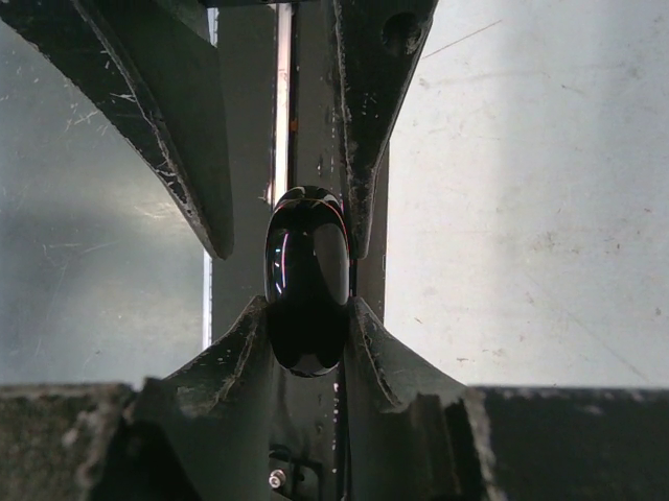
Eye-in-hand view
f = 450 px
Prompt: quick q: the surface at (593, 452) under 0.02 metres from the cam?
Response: no

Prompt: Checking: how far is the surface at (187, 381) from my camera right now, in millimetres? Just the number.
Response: 79

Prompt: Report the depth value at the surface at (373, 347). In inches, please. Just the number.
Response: 3.9

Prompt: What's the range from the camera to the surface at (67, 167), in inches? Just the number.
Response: 17.8

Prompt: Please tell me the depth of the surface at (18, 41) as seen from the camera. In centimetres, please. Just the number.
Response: 47.9

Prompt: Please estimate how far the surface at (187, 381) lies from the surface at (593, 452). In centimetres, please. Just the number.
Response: 6.5

